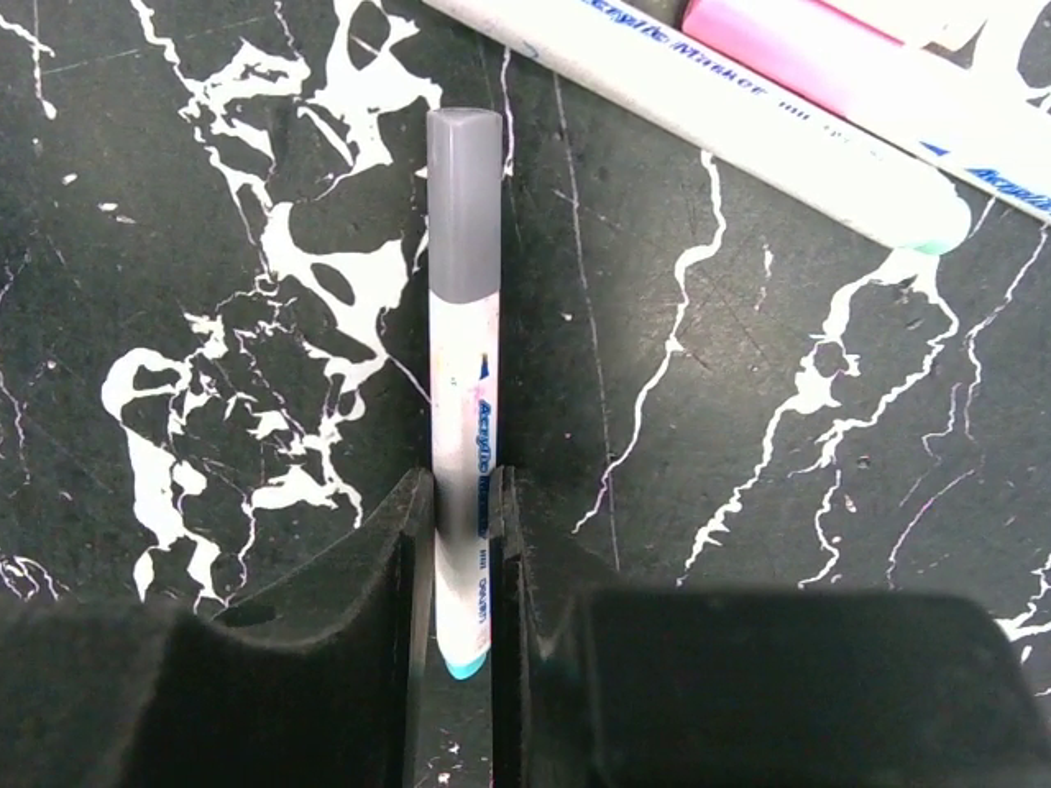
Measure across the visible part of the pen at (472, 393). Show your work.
Actual span ~ 1.2 cm
Edge pixels: (431, 393), (496, 393)
Apparent span = 496 - 431 = 65 px
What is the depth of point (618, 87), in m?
0.109
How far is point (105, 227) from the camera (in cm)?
13.1
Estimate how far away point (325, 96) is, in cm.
11.8
